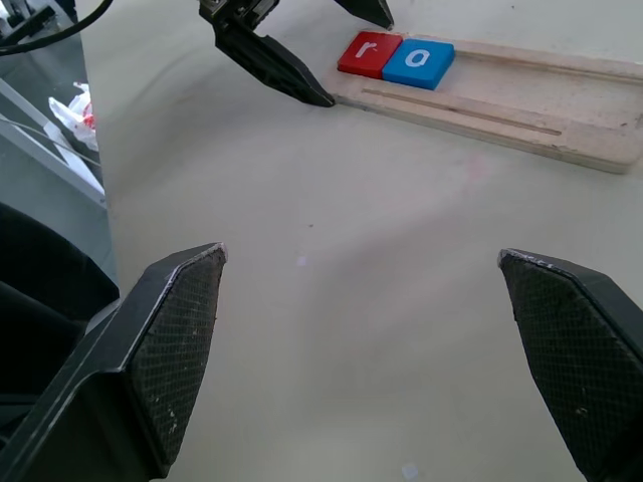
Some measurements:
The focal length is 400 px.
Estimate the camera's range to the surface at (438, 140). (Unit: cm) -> I'd estimate 19.7 centimetres.
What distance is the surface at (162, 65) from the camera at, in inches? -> Roughly 13.0 inches from the viewpoint.
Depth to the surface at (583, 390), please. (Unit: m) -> Somewhere near 0.068 metres.
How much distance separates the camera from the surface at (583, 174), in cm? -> The camera is 16.6 centimetres from the surface at (583, 174).
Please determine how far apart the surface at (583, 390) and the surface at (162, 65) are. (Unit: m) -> 0.359 metres or so.
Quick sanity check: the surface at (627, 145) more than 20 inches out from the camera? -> no
